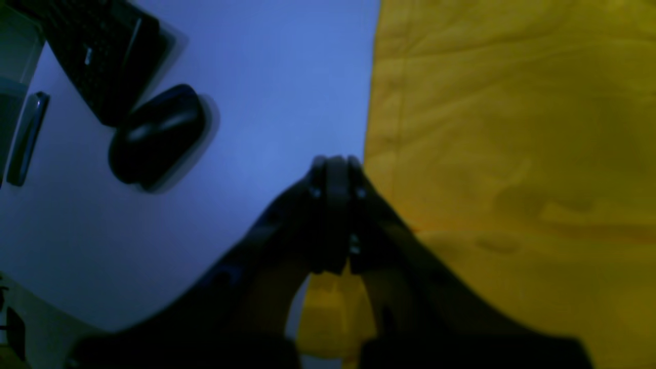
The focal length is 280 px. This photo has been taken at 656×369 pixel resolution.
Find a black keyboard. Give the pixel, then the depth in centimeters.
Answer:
[102,51], 31.5 centimeters

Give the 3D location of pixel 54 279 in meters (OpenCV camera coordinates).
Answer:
(-0.325, 0.107, 0.318)

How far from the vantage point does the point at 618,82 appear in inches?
4.82

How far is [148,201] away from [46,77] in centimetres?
40.5

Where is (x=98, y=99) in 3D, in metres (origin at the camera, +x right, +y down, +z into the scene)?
(-0.268, -0.100, 0.314)

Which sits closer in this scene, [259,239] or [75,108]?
[259,239]

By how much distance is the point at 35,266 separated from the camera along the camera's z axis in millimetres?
345

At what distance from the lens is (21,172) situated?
41.5 centimetres

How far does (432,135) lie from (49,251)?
45.6 centimetres

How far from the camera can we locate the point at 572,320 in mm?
115

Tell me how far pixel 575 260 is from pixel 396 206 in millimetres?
81

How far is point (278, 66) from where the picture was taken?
0.749 feet

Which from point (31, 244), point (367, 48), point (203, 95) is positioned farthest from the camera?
point (31, 244)

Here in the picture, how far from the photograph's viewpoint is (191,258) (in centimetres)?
22.9

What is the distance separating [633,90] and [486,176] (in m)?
0.069

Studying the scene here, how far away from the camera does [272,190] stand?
204 millimetres

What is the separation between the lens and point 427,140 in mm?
155

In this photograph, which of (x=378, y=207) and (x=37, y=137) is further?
(x=37, y=137)
